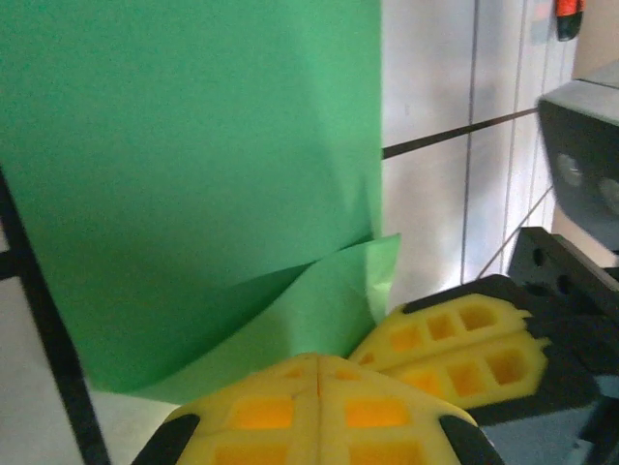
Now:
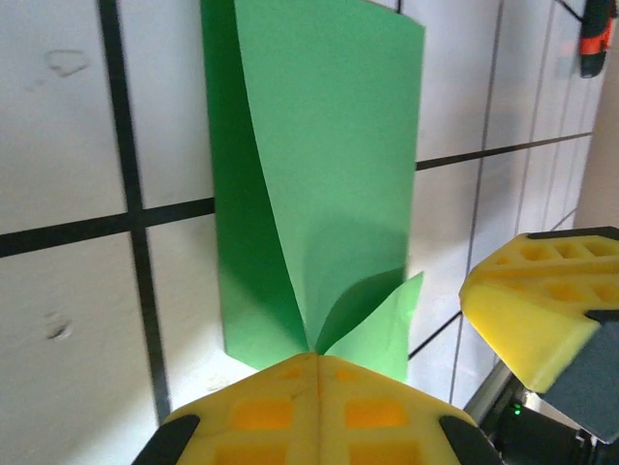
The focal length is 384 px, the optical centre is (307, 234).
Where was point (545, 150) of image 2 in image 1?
[528, 119]
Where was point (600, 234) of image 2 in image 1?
moved
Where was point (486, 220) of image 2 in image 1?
[477, 197]
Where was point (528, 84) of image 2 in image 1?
[509, 51]
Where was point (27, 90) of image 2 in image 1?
out of view
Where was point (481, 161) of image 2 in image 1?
[468, 135]
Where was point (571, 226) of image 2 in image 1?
[556, 193]
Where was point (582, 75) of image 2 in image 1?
[559, 38]
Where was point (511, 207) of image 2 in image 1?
[500, 181]
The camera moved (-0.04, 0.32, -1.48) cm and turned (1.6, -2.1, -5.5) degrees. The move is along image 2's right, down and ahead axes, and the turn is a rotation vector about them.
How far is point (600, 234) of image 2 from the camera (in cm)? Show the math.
In image 1: it moved, so can't triangulate
Estimated depth ≈ 15.1 cm
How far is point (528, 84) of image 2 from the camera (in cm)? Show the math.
In image 1: (509, 51)
Lens distortion: small
With the camera's turn undone = (509, 51) rotated by (-1.6, 2.1, 5.5) degrees = (541, 81)
Disparity in x = 541 - 528 = 13 px
Pixels from centre = 541 - 307 = 234 px
Depth = (focal length × move right - pixels from centre × move ahead) / disparity = (384 × (-0.04) - 234 × (-1.48)) / 13 = (-15.36 - (-346.32)) / 13 = 330.96 / 13 = 25.5 cm
